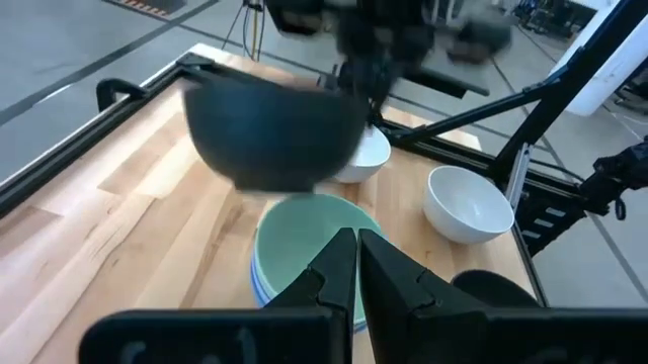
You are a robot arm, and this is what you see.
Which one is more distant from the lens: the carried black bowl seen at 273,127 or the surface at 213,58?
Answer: surface at 213,58
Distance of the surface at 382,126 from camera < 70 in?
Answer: Yes.
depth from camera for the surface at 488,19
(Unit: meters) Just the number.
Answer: 0.237
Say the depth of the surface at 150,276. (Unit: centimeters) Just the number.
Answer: 37.4
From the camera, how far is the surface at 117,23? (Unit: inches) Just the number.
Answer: 98.0
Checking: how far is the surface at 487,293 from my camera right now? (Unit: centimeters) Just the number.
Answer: 43.1
